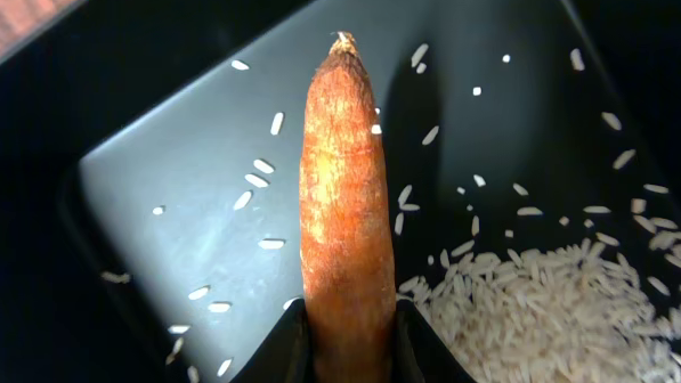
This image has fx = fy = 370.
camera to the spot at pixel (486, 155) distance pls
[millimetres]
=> 109 mm
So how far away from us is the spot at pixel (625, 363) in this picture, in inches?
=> 4.4 in
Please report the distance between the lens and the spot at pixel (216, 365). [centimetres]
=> 12.8 cm
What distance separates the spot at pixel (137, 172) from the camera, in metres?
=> 0.123 m
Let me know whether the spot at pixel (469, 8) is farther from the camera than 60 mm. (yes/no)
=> Yes
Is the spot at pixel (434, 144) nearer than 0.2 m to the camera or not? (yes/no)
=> Yes
